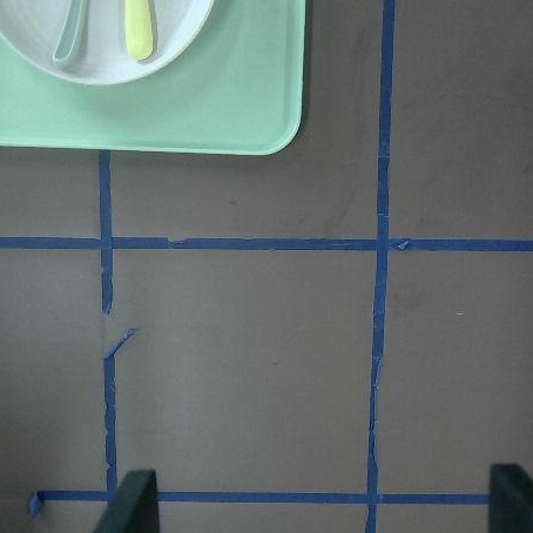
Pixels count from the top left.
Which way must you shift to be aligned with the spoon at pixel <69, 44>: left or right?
left
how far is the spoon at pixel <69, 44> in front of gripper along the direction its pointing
approximately 0.321 meters
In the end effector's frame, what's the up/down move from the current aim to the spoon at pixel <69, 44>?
up by 0.227 meters
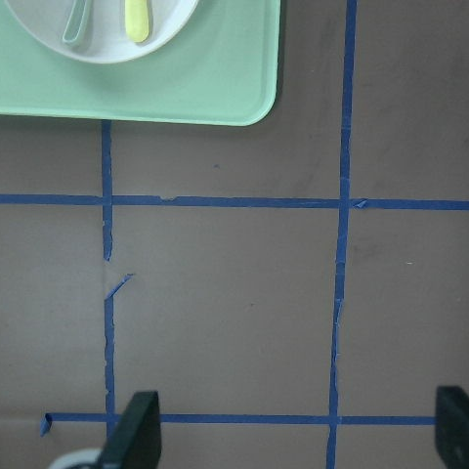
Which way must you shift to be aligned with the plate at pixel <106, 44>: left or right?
left
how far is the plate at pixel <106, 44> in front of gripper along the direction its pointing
approximately 0.307 meters
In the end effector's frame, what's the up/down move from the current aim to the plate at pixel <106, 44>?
up by 0.215 meters
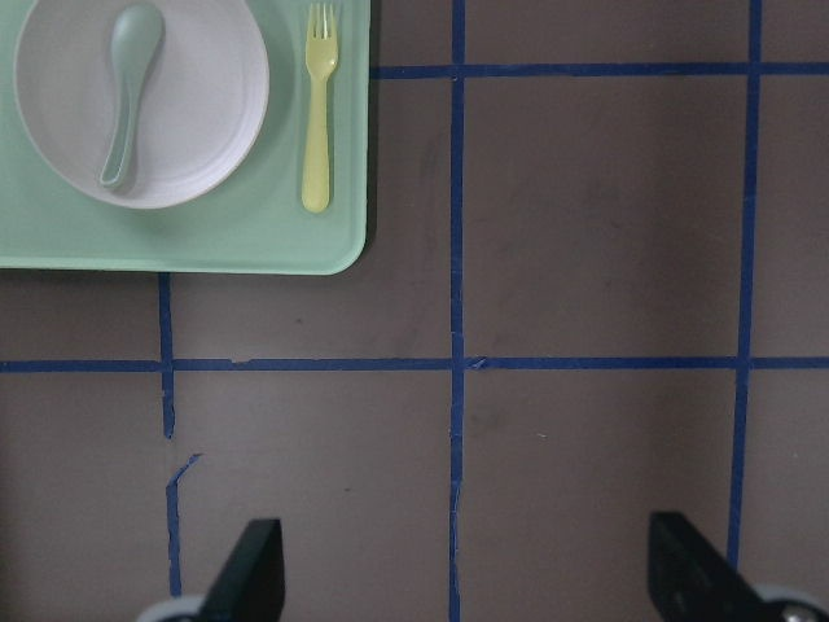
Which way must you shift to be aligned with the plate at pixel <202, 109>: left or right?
left
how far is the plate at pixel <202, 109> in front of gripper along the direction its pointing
approximately 0.340 meters
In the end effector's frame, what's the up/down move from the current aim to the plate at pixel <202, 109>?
up by 0.187 meters
